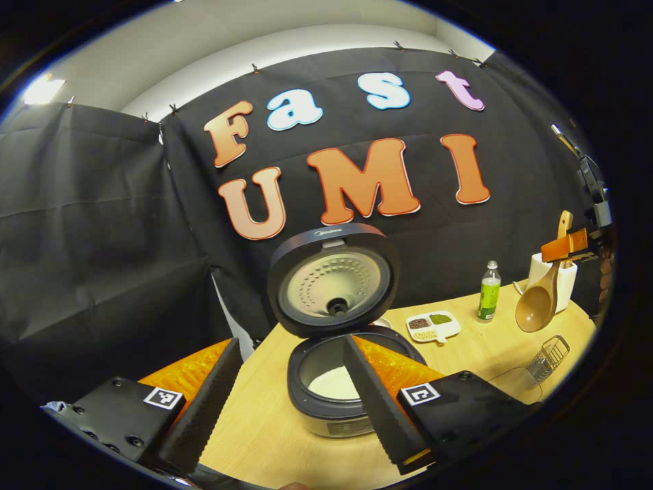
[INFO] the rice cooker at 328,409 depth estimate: 9 in
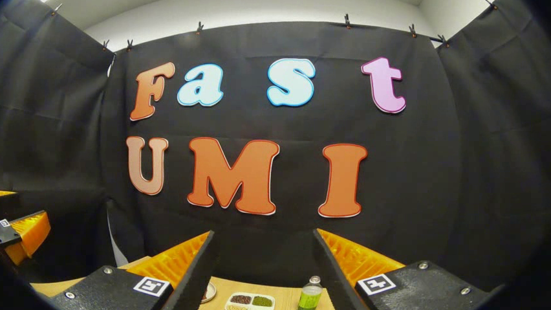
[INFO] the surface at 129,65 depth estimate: 34 in
